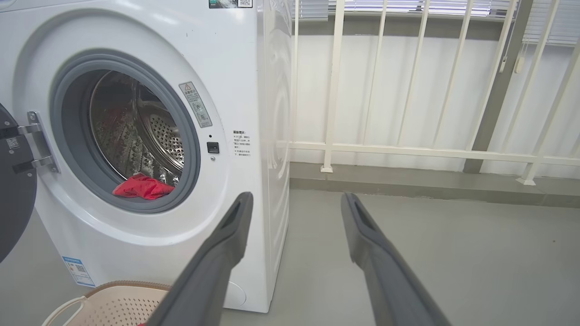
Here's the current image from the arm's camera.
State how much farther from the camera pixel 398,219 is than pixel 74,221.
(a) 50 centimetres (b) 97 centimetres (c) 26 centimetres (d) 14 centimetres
a
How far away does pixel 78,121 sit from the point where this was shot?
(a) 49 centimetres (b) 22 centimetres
a
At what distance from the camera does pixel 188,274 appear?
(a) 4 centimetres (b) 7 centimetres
b
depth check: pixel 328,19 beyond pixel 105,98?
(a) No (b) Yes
b
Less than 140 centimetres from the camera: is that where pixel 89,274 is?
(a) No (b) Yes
b
